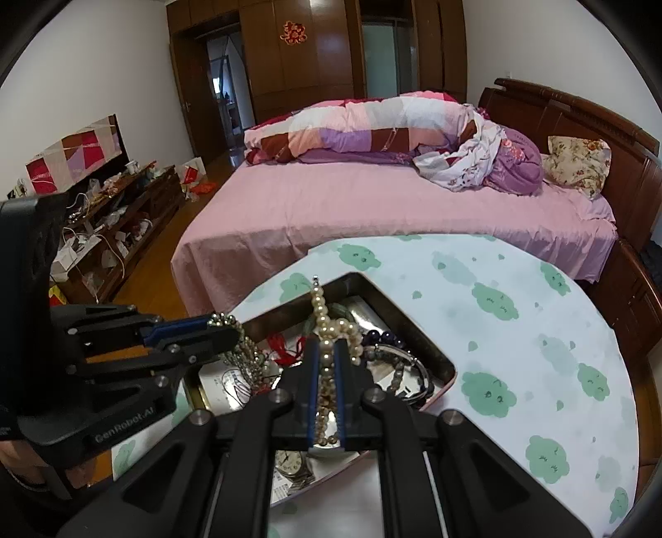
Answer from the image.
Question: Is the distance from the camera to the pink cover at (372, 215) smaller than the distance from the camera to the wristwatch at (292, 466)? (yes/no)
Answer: no

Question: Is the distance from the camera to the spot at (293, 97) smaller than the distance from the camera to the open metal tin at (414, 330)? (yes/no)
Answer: no

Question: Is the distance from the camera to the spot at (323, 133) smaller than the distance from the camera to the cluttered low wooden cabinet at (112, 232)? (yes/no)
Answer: yes

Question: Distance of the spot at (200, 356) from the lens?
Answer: It's about 12.9 cm away.

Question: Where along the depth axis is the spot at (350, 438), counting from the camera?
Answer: Depth: 6.3 cm.

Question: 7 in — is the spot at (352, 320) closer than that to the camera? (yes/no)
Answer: no

